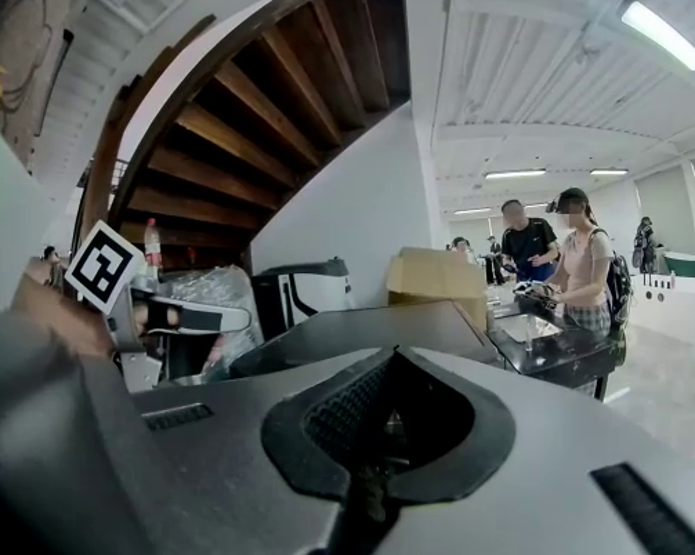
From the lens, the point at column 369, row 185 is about 1.68 m away.
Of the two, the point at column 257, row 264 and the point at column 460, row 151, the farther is the point at column 460, row 151.
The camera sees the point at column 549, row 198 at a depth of 3.21 m.
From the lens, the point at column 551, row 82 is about 0.81 m away.
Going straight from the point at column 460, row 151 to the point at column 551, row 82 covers 1.64 m.
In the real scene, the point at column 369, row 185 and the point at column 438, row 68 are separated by 1.07 m, point to point.
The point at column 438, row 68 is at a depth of 0.91 m.
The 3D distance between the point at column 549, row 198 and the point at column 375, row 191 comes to 4.81 m.
